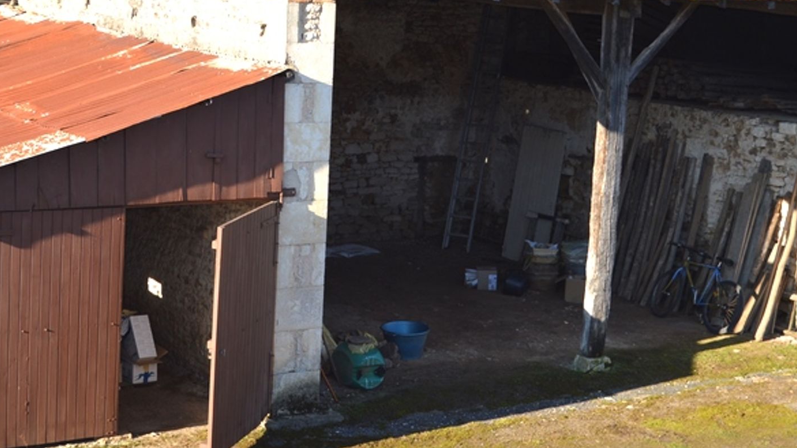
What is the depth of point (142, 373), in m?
10.922
